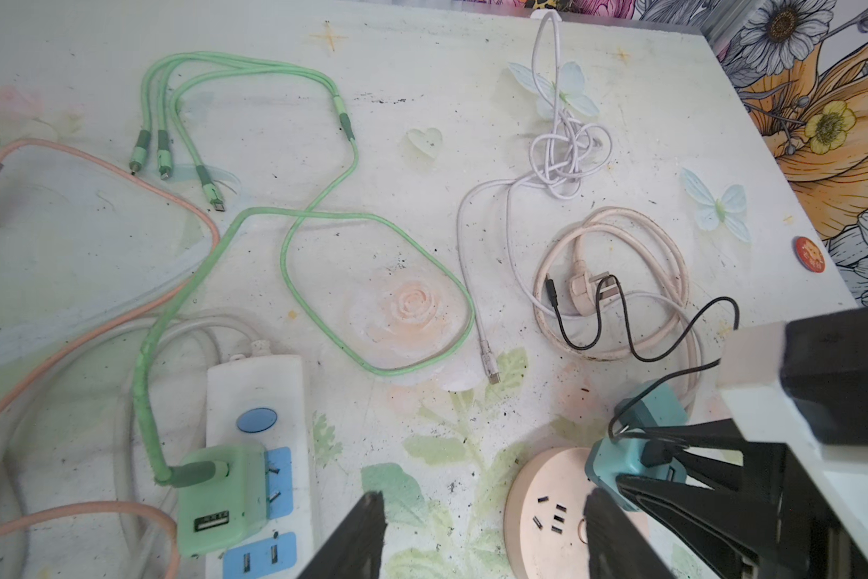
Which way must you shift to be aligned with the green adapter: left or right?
Left.
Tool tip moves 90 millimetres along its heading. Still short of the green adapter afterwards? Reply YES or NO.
NO.
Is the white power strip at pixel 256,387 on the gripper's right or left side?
Left.
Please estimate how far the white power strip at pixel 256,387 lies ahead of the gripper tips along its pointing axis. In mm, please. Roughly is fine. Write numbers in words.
One hundred ten millimetres.
